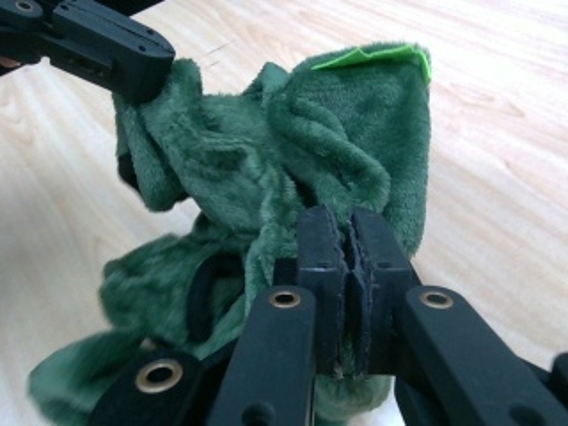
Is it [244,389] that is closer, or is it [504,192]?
[244,389]

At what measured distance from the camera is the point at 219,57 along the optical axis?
0.380 m

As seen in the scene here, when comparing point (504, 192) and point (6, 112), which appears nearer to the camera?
point (504, 192)

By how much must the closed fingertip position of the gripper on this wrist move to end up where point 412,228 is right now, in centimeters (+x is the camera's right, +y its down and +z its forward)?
(2.5, -0.2, 0.5)

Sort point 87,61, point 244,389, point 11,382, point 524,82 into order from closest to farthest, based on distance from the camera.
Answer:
point 244,389 → point 87,61 → point 11,382 → point 524,82

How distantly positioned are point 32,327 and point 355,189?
213 mm

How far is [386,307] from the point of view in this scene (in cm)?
7.4

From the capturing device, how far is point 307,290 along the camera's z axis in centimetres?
7.2

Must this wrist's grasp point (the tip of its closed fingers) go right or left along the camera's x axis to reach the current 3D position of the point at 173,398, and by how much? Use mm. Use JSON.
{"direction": "left", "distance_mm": 30}

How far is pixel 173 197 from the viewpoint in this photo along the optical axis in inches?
6.38

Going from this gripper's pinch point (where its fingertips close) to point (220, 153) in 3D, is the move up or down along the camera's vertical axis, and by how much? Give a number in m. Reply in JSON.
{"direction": "up", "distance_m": 0.026}

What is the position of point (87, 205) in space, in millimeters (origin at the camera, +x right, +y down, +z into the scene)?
(-140, -6, 283)

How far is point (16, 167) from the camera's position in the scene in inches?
12.61

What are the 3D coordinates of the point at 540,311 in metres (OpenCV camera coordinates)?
(0.131, 0.050, 0.189)

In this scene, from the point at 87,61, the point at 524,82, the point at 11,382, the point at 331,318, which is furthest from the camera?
the point at 524,82

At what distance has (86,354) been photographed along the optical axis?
152 millimetres

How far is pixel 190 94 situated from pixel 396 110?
0.079 metres

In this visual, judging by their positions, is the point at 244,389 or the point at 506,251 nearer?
the point at 244,389

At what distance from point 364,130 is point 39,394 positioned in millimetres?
151

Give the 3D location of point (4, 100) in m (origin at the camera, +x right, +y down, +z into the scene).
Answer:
(-0.271, -0.109, 0.387)

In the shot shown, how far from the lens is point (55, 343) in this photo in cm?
22.0

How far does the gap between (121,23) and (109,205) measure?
159 millimetres

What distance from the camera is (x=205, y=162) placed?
0.132 metres

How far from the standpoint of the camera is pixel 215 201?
13.8 cm

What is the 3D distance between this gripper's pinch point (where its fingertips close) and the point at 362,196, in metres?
0.015

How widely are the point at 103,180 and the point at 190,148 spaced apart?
0.637 feet
